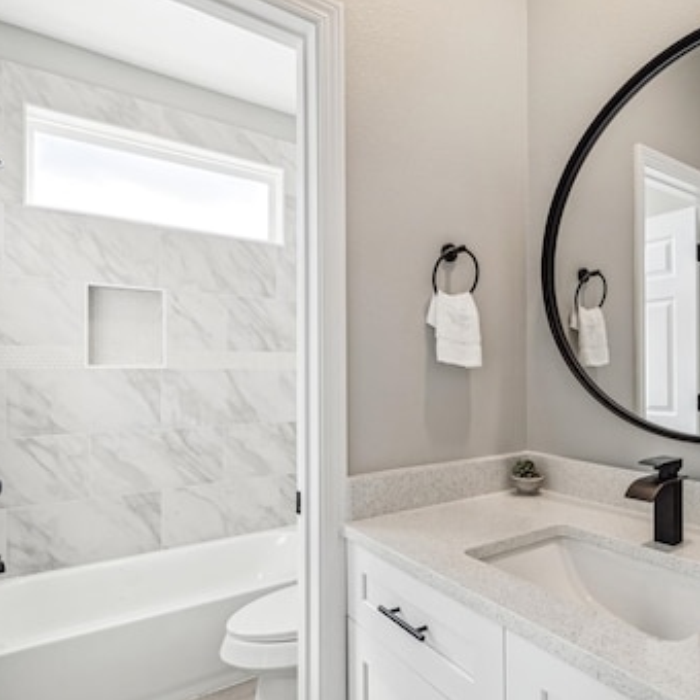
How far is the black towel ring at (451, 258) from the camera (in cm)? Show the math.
Opposite edges: (465, 245), (434, 293)
True size ≈ 15.9 cm
Size in the image = √((465 - 434)² + (293 - 245)²) = 57 px
Focal length ≈ 540 px
Depth = focal length × true size / size in the image = 540 × 15.9 / 57 = 150.6 cm
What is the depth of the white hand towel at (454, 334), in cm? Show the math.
Opposite edges: (450, 293), (458, 366)
True size ≈ 19.9 cm
Size in the image = √((458 - 450)² + (366 - 293)²) = 73 px
Depth = focal length × true size / size in the image = 540 × 19.9 / 73 = 147.2 cm
